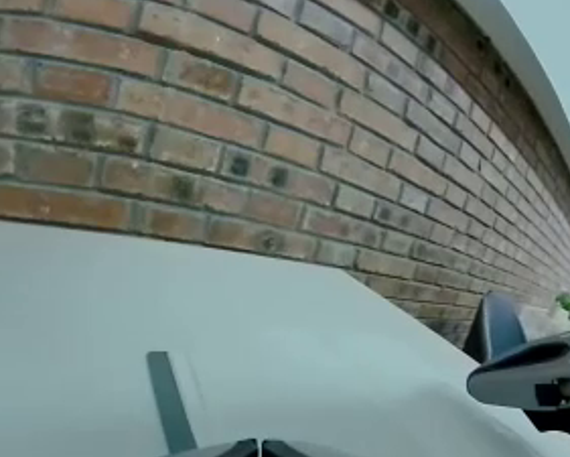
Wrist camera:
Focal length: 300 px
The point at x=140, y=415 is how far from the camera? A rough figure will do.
Approximately 14 centimeters.
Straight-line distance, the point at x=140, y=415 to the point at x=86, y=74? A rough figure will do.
Approximately 45 centimeters.
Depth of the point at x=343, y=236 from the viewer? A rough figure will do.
Approximately 68 centimeters.
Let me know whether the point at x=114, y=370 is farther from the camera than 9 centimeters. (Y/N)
Y.
